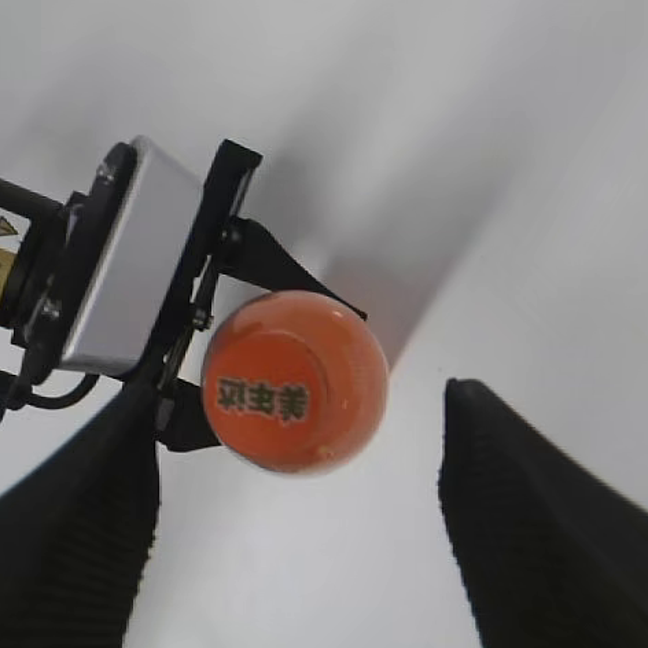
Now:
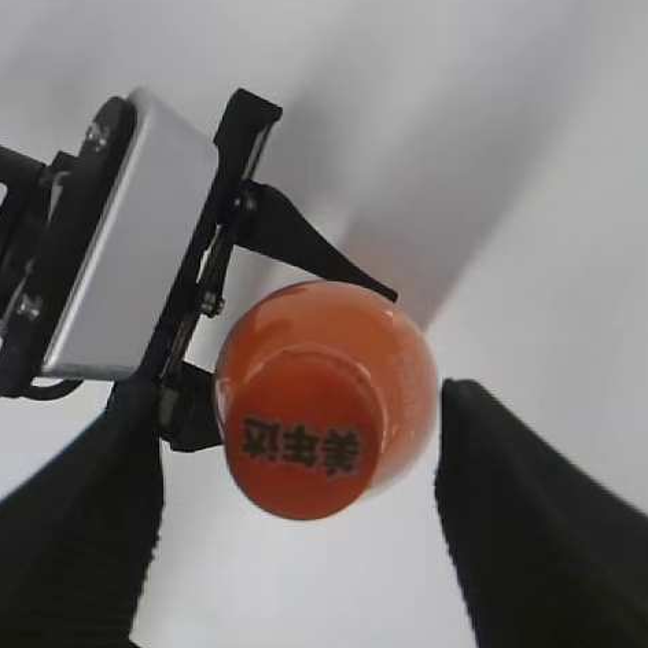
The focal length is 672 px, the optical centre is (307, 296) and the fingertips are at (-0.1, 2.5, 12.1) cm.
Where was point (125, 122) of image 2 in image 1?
[128, 162]
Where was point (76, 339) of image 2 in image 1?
[89, 335]
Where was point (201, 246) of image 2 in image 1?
[192, 271]
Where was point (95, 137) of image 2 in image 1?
[104, 174]
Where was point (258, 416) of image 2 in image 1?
[230, 377]
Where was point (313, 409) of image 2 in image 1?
[272, 369]
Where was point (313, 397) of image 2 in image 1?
[273, 359]
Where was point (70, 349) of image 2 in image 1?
[84, 343]
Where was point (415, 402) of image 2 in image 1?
[363, 383]
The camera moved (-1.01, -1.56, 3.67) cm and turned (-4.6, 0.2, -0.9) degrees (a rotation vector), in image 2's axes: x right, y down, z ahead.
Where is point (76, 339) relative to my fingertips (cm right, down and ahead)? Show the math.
Match in image 1: (89, 335)
Lens distortion: small
With the camera's turn undone = (89, 335) rotated by (4.6, -0.2, 0.9) degrees = (87, 278)
Parallax in y = 278 − 339 = -61 px
Pixels from centre = 278 − 296 = -18 px
Depth = (focal length × move down − pixels from centre × move ahead) / parallax = (672 × (-1.56) − (-18) × 3.67) / (-61) = (-1048.32 − (-66.06)) / (-61) = -982.26 / (-61) = 16.1 cm
Right of the camera = (x − centre x) × depth / focal length = (76 − 307) × 16.1 / 672 = -5.5 cm
Down from the camera = (y − centre y) × depth / focal length = (339 − 296) × 16.1 / 672 = 1.0 cm
Offset = (right, down, depth) − fingertips = (-5.5, 1.0, 16.1) − (-0.1, 2.5, 12.1) = (-5.4, -1.5, 4.0) cm
Between the fingers? no
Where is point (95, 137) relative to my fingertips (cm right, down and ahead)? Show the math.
Match in image 1: (104, 174)
Lens distortion: small
With the camera's turn undone = (104, 174) rotated by (4.6, -0.2, 0.9) degrees = (100, 114)
Parallax in y = 114 − 137 = -23 px
Pixels from centre = 114 − 296 = -182 px
Depth = (focal length × move down − pixels from centre × move ahead) / parallax = (672 × (-1.56) − (-182) × 3.67) / (-23) = (-1048.32 − (-667.94)) / (-23) = -380.38 / (-23) = 16.5 cm
Right of the camera = (x − centre x) × depth / focal length = (95 − 307) × 16.5 / 672 = -5.2 cm
Down from the camera = (y − centre y) × depth / focal length = (137 − 296) × 16.5 / 672 = -3.9 cm
Offset = (right, down, depth) − fingertips = (-5.2, -3.9, 16.5) − (-0.1, 2.5, 12.1) = (-5.1, -6.4, 4.4) cm
Between the fingers? no
